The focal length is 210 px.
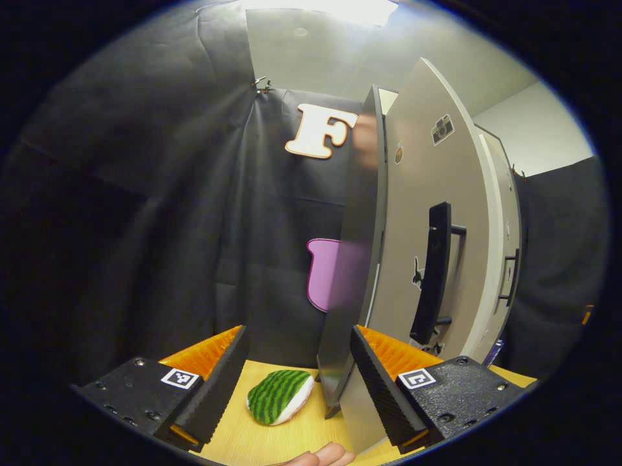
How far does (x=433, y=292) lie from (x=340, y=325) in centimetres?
36.8

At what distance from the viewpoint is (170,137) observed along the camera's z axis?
330 millimetres

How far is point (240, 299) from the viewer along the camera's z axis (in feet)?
2.120

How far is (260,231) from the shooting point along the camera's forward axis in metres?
0.700

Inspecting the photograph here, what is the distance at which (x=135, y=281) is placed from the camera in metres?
0.296

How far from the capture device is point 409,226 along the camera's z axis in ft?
0.952

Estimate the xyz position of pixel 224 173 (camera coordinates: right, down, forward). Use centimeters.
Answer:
(-27.6, -22.1, 60.1)

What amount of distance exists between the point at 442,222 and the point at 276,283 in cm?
62.6

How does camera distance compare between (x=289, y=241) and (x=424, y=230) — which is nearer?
(x=424, y=230)

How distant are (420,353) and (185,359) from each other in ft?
0.416

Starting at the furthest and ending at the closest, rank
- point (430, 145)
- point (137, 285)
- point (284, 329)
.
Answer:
point (284, 329), point (137, 285), point (430, 145)

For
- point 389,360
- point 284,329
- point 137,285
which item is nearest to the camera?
point 389,360

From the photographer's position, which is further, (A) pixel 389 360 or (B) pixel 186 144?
(B) pixel 186 144

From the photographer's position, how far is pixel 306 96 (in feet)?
2.559

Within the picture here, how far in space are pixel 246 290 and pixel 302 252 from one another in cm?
25.0

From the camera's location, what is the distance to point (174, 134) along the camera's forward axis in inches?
13.42

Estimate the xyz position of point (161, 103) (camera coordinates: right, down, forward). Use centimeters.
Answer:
(-30.2, -30.9, 25.7)

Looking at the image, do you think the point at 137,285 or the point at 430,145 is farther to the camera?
the point at 137,285

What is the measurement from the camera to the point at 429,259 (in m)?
0.162

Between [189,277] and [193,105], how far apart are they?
0.516 metres

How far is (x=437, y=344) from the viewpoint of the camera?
14.9cm

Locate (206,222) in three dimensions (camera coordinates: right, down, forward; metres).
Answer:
(-0.299, -0.034, 0.539)

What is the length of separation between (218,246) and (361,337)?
58.9 cm
